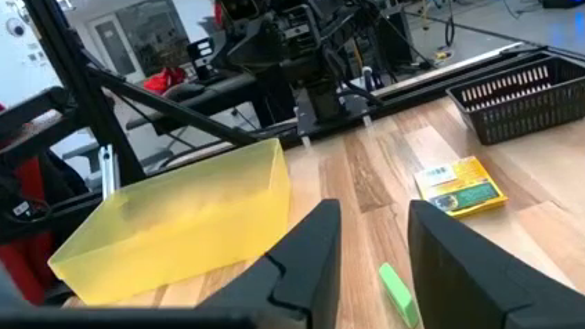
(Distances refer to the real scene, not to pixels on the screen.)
spatial distance point [540, 184] to point [393, 224]: 14.8 centimetres
viewer distance to point [361, 202]: 51.6 centimetres
point [393, 224] depth from viewpoint: 45.1 centimetres
